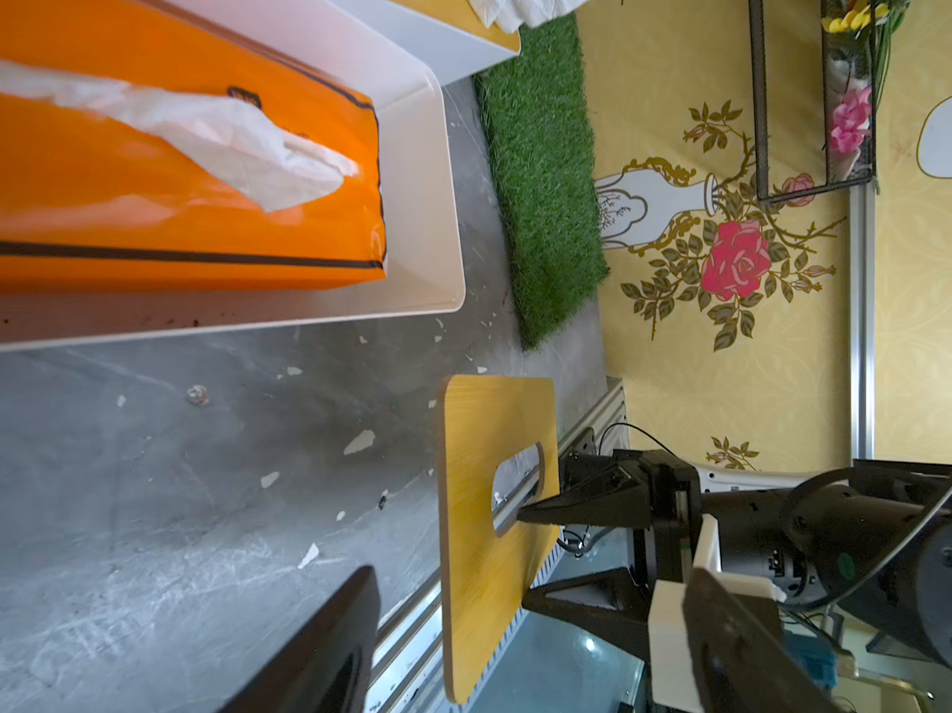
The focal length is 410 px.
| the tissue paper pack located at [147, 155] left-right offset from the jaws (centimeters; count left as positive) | 11 |
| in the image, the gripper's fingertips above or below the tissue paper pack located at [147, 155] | below |
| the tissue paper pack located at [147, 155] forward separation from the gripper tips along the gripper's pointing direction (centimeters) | 7 |
